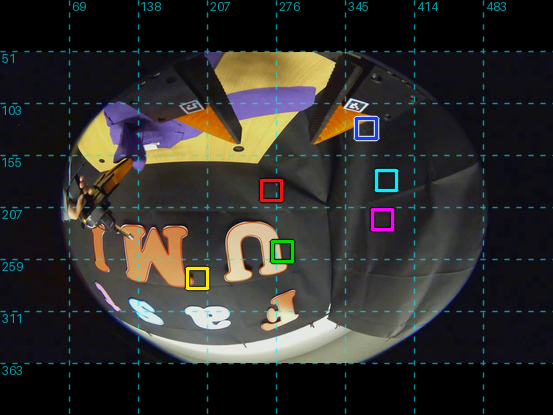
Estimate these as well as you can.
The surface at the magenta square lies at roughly 20 in from the camera.
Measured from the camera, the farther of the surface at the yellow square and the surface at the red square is the surface at the red square.
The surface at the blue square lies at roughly 20 in from the camera.
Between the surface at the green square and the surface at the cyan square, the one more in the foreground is the surface at the cyan square.
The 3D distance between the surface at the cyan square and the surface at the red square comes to 24 in.
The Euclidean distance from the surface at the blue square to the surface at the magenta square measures 21 in.
